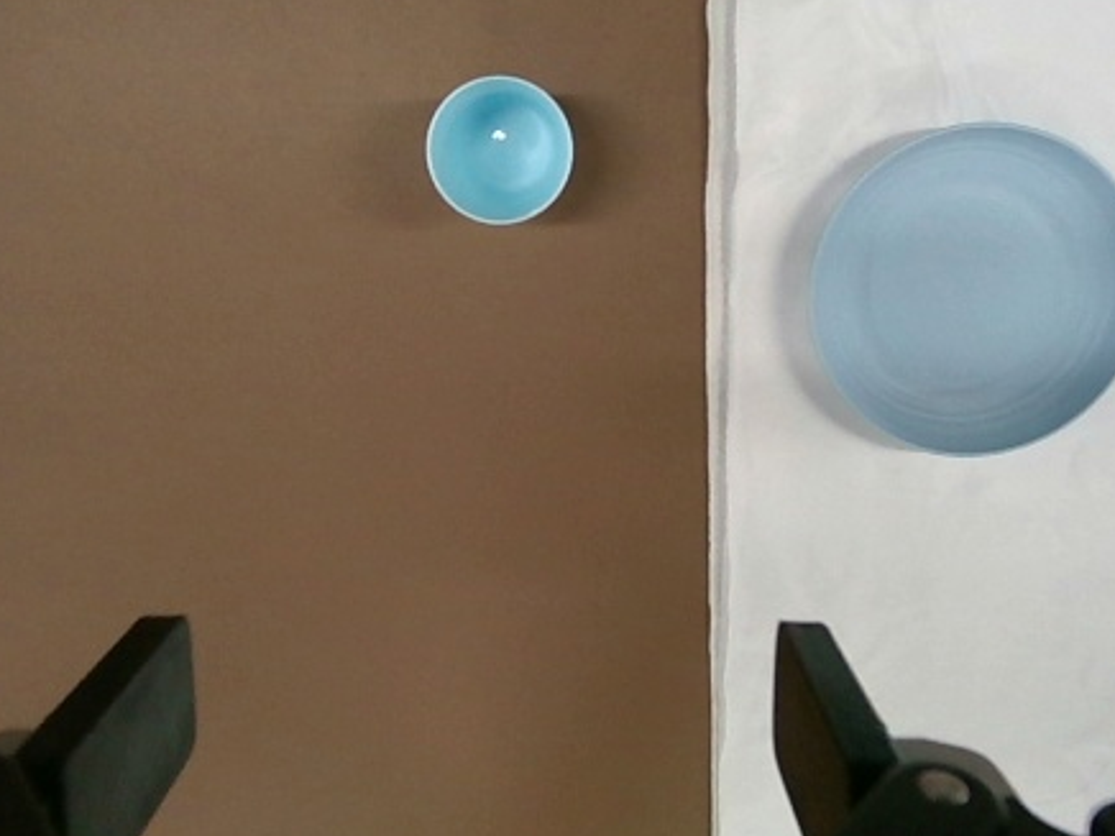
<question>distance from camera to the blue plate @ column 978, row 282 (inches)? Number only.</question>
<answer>23.5</answer>
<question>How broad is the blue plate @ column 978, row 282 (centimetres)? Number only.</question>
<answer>20.0</answer>
